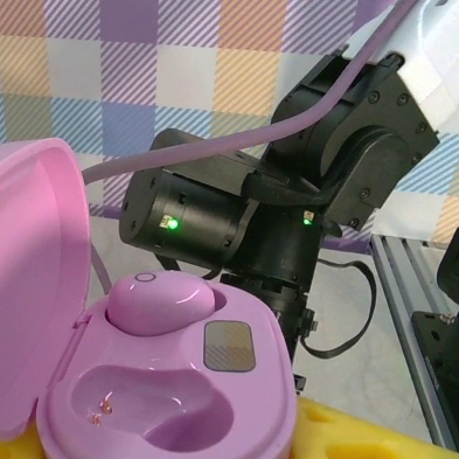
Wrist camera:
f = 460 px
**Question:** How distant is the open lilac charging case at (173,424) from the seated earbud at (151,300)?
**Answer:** Approximately 23 millimetres.

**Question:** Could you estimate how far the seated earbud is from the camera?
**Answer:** Approximately 83 millimetres.

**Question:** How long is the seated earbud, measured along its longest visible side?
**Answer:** Approximately 21 millimetres.

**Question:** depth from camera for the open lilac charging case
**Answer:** Approximately 69 millimetres.

